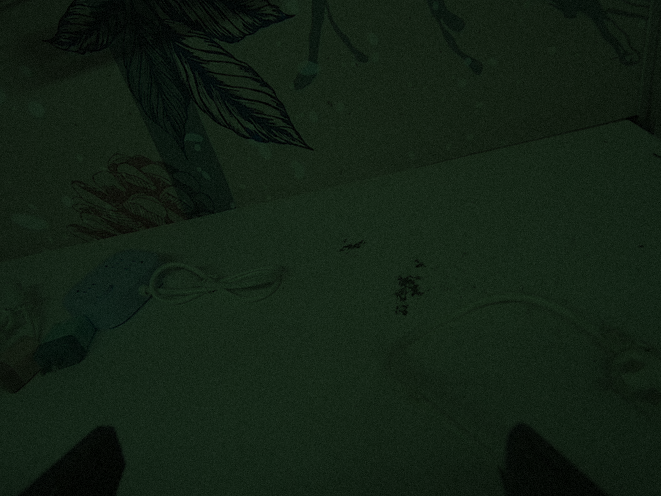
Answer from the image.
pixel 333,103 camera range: 518 mm.
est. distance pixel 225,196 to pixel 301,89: 198 mm.
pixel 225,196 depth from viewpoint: 600 mm.
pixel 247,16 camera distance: 467 mm.
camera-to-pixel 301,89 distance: 511 mm.
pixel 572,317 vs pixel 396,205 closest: Pixel 572,317.
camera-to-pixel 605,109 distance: 499 mm.
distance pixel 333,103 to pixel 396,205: 166 mm.
